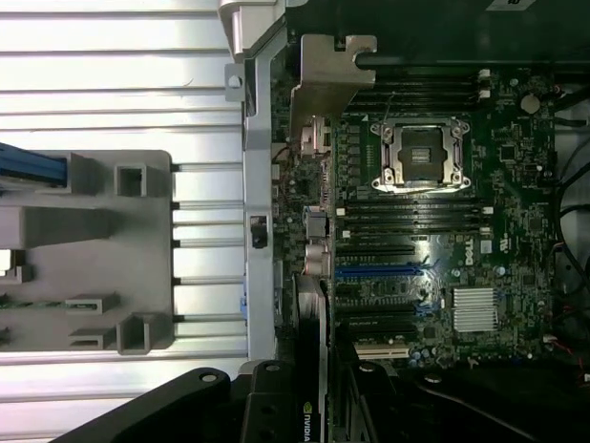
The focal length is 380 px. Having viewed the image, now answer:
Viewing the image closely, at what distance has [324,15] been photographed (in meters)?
0.278

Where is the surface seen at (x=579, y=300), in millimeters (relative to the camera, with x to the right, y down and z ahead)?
(296, 82, 384)

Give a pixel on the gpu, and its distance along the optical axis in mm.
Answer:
(322, 359), 131 mm

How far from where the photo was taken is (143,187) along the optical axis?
0.351m

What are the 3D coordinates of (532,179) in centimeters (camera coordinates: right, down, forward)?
(24.6, -4.3, 38.5)

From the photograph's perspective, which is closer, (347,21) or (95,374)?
(347,21)

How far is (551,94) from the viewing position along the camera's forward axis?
0.377m

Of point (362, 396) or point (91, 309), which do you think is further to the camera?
point (91, 309)

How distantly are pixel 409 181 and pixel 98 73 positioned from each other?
340 mm

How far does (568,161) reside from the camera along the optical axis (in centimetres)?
35.4

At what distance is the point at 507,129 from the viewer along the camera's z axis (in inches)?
15.10

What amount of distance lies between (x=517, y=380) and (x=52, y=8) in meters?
0.593

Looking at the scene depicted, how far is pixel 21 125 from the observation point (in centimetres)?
39.1

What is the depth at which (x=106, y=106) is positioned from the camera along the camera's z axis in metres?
0.392

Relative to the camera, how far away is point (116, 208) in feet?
1.276

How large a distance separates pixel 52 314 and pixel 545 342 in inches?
20.25

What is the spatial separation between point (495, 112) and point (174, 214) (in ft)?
1.149
